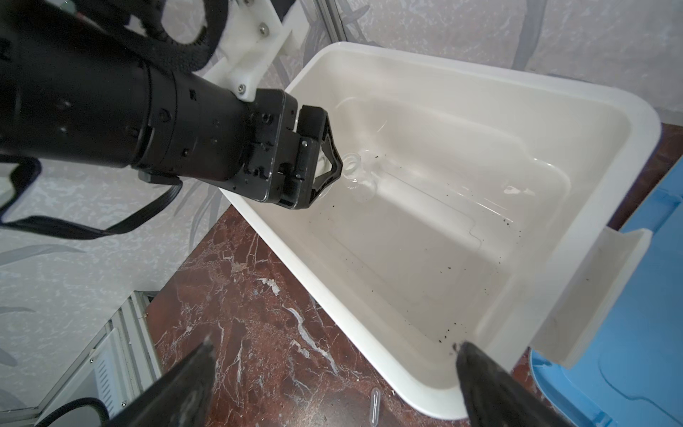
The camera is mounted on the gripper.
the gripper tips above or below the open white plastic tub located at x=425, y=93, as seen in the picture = below
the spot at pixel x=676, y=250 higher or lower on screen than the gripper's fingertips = higher
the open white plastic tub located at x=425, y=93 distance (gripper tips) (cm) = 27
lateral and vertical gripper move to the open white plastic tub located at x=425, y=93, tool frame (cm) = right by 11 / up by 8
